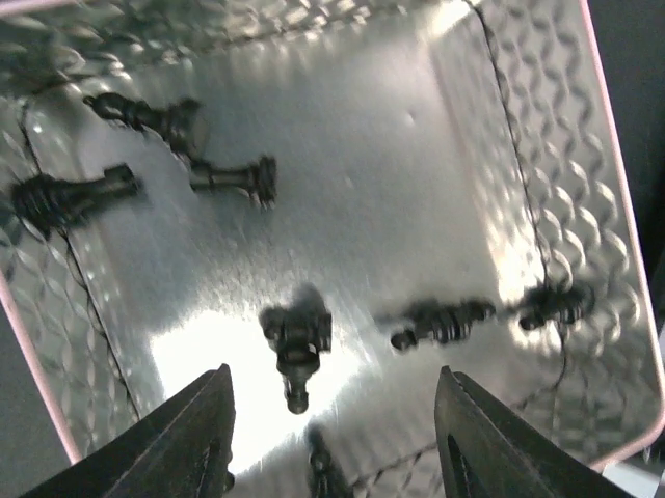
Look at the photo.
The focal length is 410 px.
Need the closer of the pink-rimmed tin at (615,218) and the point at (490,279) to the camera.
pink-rimmed tin at (615,218)
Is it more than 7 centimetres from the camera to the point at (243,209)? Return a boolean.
true
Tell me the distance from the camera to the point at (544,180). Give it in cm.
15.7
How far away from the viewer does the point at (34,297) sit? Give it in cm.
10.0
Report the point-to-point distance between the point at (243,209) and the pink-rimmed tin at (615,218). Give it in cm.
12.7
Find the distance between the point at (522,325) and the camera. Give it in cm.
16.4
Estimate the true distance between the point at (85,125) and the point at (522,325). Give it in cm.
17.6
